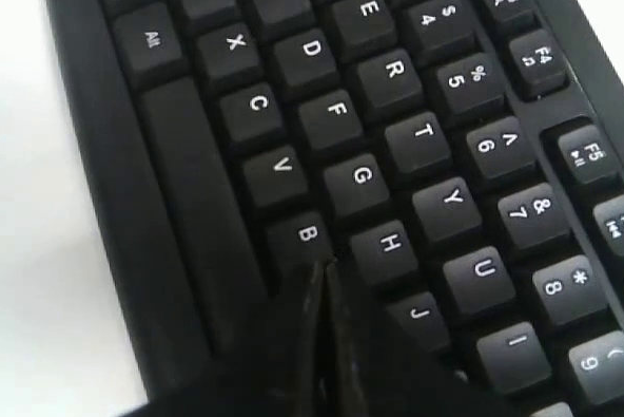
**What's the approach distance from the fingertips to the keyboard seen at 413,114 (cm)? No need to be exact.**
3 cm

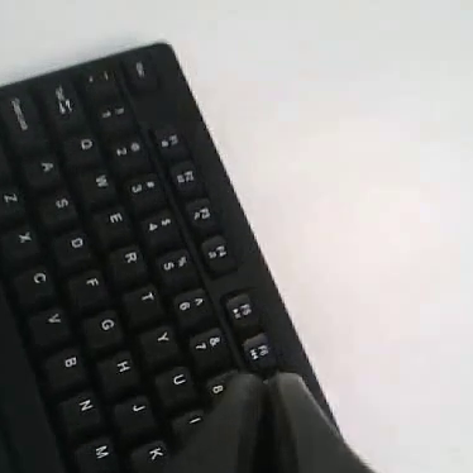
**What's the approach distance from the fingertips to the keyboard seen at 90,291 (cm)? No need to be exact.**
14 cm

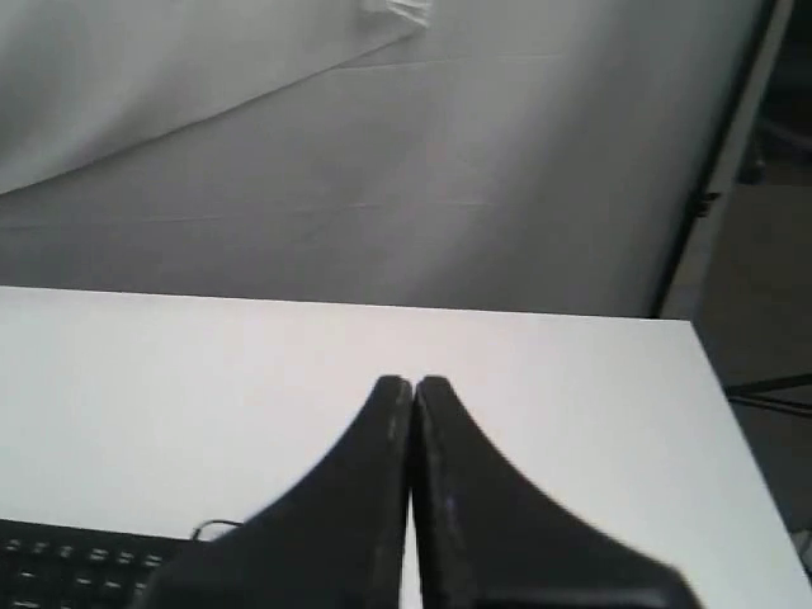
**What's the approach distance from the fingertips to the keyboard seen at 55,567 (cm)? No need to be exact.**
22 cm

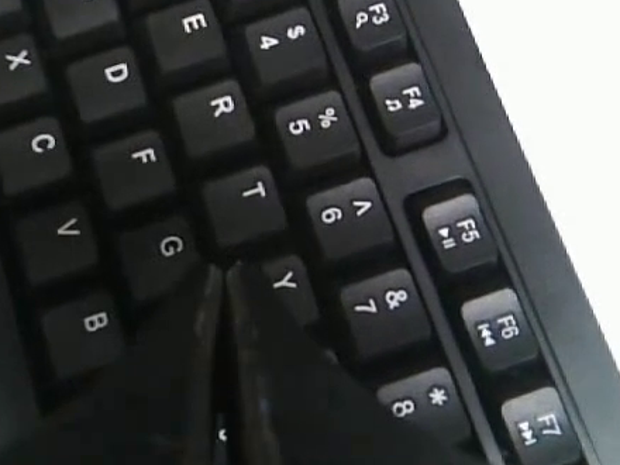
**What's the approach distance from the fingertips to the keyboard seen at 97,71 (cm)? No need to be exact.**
4 cm

